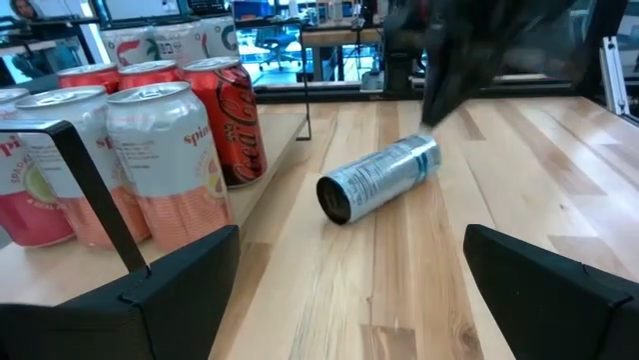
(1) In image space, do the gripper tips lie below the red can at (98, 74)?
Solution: Yep.
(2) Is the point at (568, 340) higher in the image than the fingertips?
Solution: Nope.
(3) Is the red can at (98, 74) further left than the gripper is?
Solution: Yep.
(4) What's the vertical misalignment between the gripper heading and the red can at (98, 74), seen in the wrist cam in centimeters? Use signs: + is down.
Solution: -5.0
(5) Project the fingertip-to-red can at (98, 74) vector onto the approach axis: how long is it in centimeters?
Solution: 22.6
